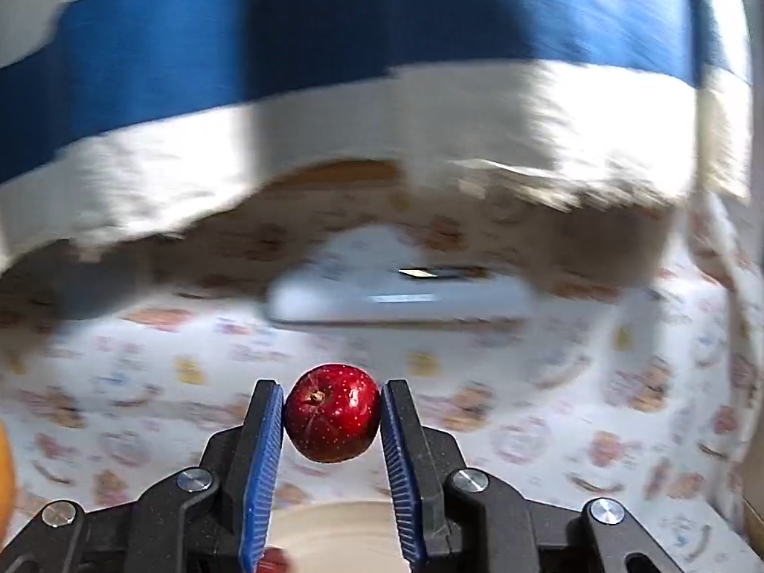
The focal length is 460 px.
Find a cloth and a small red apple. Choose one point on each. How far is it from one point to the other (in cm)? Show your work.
Cloth: pixel (31, 10), depth ≈ 16.2 cm
Small red apple: pixel (332, 405), depth ≈ 11.2 cm
Difference in the image plane ≈ 22.2 cm
Depth difference = 16.2 - 11.2 = 5.0 cm
Distance = sqrt(difference in the image plane^2 + depth difference^2) = sqrt(22.2^2 + 5.0^2) = 22.8 cm
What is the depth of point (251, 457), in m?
0.088
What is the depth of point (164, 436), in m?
0.268
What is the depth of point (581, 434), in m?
0.250
